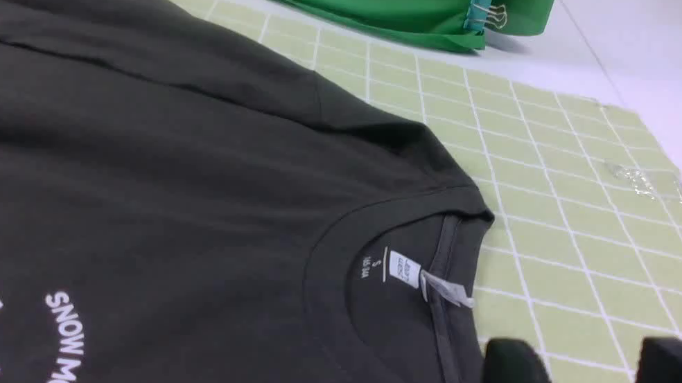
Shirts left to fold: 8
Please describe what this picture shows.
The picture shows a dark T-shirt with white lettering laid out on a pale green grid-patterned surface, with a green item held by a clip behind it and two dark gripper tips at the bottom edge.
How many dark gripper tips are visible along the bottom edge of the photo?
There are two dark gripper tips visible.
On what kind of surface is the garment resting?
A pale green surface with white grid lines
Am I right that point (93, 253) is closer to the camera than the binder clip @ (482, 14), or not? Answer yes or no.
yes
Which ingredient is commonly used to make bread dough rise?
Yeast
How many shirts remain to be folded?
8 shirts
